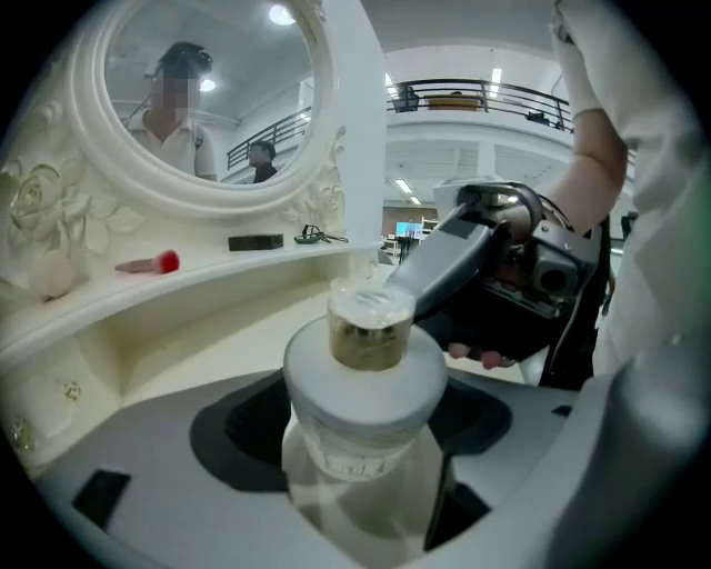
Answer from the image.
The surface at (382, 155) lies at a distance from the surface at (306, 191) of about 0.662m.
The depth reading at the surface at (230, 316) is 0.200m.
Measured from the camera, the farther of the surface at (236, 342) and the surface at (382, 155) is the surface at (382, 155).
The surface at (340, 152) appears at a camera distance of 0.396m.
